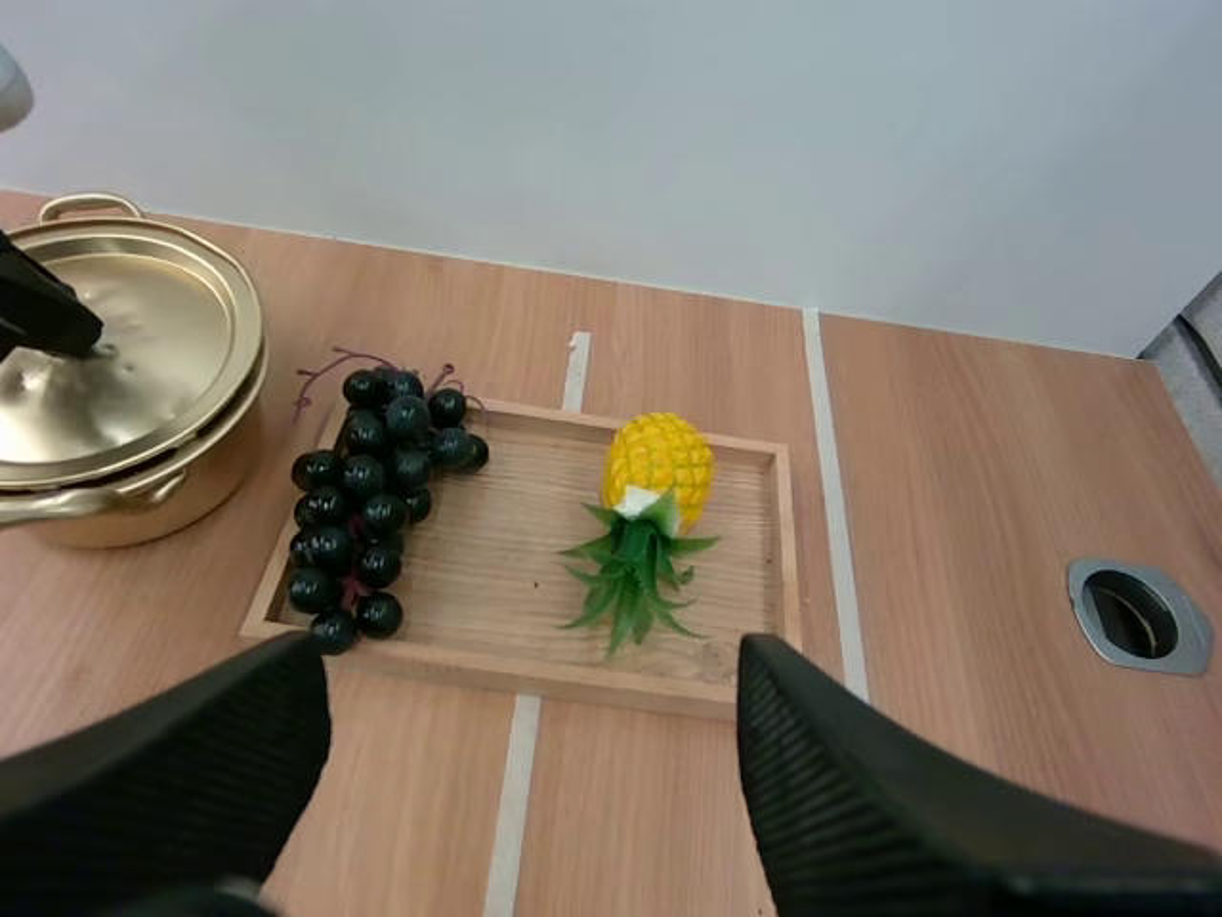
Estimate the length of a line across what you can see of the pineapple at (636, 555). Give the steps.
Real size ≈ 11.9 cm
Edges: (619, 644), (666, 412)
Size in pixels = √((666 - 619)² + (644 - 412)²) = 237 px
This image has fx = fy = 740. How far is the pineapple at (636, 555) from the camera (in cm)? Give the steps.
Distance from the camera = focal length × real size / size in pixels = 740 × 11.9 / 237 = 37.2 cm
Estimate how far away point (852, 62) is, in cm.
40.5
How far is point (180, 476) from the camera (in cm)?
33.4
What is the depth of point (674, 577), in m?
0.373
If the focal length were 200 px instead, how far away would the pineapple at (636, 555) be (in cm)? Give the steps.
Distance from the camera = focal length × real size / size in pixels = 200 × 11.9 / 237 = 10.0 cm
